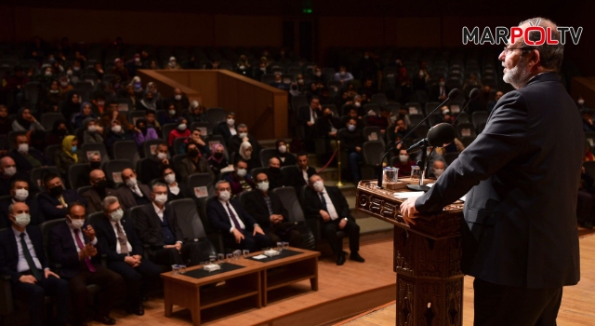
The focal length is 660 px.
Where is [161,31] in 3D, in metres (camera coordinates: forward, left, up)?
(13.80, 2.85, 2.75)

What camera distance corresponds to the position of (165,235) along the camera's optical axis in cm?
578

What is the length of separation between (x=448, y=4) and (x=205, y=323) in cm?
1243

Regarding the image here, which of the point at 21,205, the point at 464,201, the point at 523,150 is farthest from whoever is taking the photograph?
the point at 21,205

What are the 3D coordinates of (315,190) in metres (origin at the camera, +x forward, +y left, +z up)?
(6.89, -0.19, -0.29)

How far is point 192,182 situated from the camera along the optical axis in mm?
6695

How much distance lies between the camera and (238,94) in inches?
424

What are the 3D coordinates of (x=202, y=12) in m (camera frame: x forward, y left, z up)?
(14.29, 2.06, 3.25)

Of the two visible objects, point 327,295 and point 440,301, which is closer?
point 440,301

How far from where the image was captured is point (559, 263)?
1.62 metres

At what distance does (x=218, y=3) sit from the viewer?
14328mm

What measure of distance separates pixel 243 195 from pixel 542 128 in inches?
203

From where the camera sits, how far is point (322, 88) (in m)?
10.9

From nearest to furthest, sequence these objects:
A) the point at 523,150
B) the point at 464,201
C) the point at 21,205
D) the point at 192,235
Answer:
the point at 523,150, the point at 464,201, the point at 21,205, the point at 192,235

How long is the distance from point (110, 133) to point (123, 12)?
6528 mm

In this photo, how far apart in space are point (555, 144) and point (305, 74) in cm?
1043

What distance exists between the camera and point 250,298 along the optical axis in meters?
5.64

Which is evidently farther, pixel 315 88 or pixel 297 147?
pixel 315 88

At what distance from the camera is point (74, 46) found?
11664 mm

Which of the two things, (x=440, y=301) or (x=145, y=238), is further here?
(x=145, y=238)

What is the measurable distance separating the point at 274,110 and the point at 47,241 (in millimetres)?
5408

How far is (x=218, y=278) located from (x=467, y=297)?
6.62ft

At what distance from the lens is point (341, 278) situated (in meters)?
6.19
